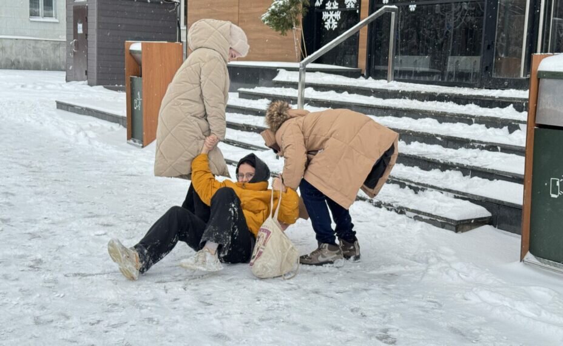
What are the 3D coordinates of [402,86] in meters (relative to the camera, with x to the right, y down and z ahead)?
(1.66, -1.19, 9.17)

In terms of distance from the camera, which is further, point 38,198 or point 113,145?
point 113,145

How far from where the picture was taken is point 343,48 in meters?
12.5

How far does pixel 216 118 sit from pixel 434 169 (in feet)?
9.08

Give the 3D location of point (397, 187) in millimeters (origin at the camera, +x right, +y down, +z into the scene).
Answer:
(1129, 144, 6500)

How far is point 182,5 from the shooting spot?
57.7 ft

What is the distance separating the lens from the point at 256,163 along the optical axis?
4.39 metres

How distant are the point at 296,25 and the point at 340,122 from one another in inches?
333

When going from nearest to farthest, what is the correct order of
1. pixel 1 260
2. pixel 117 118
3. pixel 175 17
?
pixel 1 260, pixel 117 118, pixel 175 17

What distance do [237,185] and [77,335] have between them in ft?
4.90

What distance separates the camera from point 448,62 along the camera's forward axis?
1027 centimetres

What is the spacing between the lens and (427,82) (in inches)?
414

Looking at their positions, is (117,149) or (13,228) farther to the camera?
(117,149)

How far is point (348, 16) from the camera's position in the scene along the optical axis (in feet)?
41.3

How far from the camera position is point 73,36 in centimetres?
2109

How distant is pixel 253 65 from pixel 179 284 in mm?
8011

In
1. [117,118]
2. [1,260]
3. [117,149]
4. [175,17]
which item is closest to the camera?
[1,260]

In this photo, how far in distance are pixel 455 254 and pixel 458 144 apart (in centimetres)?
227

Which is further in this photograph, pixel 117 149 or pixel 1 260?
pixel 117 149

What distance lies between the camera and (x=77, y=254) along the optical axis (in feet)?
15.3

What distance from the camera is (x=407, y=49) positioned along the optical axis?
35.9ft

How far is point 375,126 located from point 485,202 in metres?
1.77

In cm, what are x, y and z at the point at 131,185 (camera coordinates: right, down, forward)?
(-159, 13, 710)
